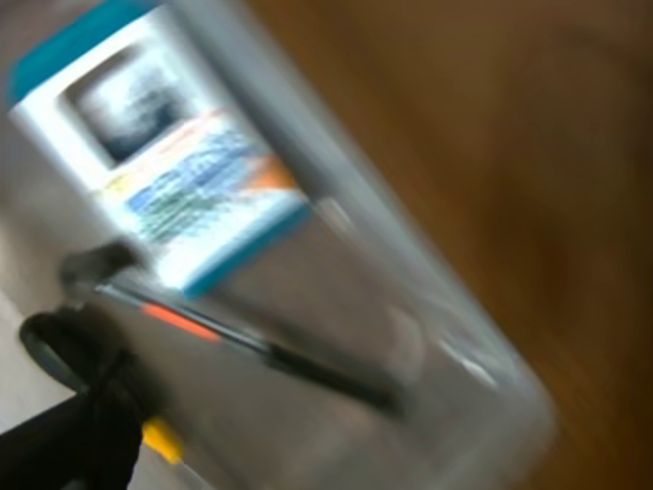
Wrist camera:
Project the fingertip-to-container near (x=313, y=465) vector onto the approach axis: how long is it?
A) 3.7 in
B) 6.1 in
B) 6.1 in
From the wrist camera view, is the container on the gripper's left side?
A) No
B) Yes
B) Yes
